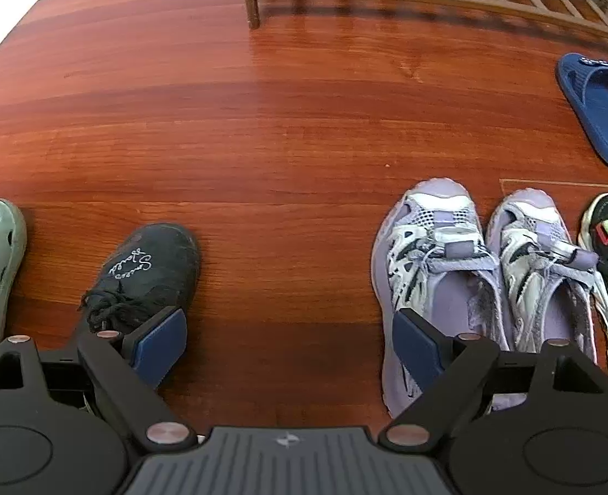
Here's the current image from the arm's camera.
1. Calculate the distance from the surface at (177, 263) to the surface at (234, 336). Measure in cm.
6.7
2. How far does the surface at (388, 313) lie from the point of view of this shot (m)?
0.278
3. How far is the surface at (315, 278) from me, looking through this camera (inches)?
12.3
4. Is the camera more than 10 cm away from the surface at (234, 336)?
Yes
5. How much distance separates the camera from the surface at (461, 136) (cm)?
37.9
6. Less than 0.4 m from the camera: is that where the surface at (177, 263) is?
Yes
